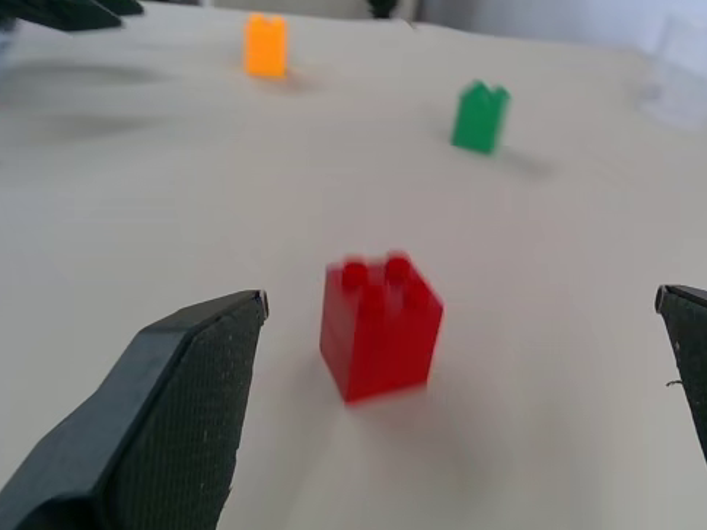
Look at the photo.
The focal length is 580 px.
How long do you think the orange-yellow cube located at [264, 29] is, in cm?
4.5

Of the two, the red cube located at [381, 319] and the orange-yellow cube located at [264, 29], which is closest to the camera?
red cube

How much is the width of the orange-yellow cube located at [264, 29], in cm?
3.0

